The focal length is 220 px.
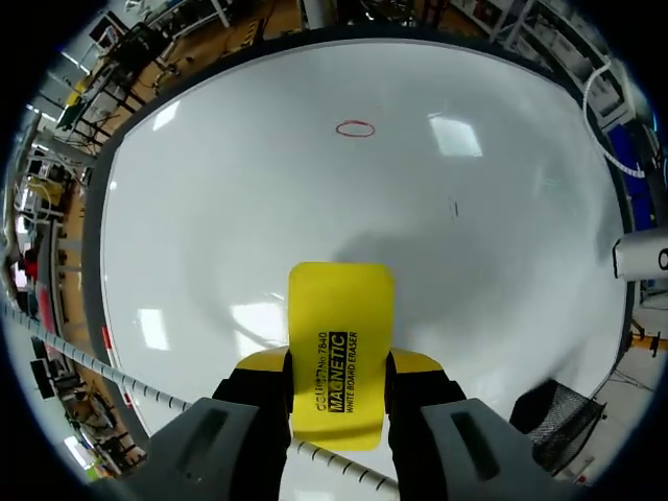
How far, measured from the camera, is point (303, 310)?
0.09 metres

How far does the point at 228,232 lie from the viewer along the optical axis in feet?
0.54

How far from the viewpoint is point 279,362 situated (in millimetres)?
81

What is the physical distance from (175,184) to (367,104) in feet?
0.67

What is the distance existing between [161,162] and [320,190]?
0.677ft

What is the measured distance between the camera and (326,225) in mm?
159

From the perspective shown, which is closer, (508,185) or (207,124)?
(508,185)

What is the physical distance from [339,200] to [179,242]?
15.4 centimetres

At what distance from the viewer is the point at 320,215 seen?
0.16m

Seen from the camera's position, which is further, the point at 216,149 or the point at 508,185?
the point at 216,149

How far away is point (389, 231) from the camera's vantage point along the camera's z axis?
0.16 m

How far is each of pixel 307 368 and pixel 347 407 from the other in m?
0.03

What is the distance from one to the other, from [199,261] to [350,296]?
0.14 metres

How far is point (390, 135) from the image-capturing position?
0.16 meters

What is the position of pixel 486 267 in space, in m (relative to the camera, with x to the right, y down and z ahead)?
(0.118, 0.010, 0.148)

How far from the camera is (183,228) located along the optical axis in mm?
168

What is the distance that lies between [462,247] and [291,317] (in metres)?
0.13

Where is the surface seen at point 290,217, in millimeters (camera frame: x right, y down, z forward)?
(-37, -28, 161)

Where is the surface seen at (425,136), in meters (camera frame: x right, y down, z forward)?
(0.074, -0.102, 0.159)

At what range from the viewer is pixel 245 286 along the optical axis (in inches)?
6.29

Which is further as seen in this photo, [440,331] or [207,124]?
[207,124]
